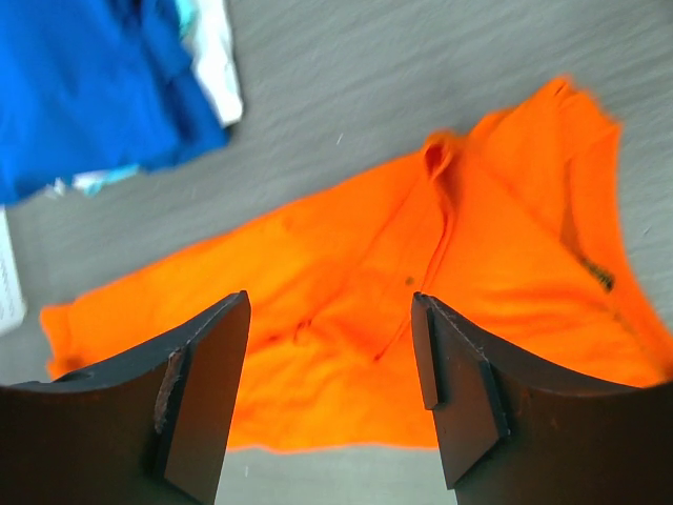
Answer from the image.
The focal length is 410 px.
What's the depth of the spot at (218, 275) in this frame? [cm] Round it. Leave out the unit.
36

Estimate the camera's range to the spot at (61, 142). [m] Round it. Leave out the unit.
0.31

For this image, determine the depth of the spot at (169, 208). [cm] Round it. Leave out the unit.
39

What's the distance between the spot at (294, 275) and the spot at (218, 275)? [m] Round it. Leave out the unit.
0.08

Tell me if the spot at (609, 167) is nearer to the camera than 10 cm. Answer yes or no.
No.

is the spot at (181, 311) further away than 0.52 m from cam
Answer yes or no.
No.

